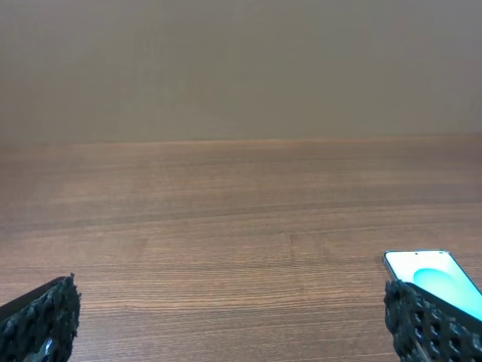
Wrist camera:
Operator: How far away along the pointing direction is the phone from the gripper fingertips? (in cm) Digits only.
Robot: 18.6
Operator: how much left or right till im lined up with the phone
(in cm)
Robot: right 18.9
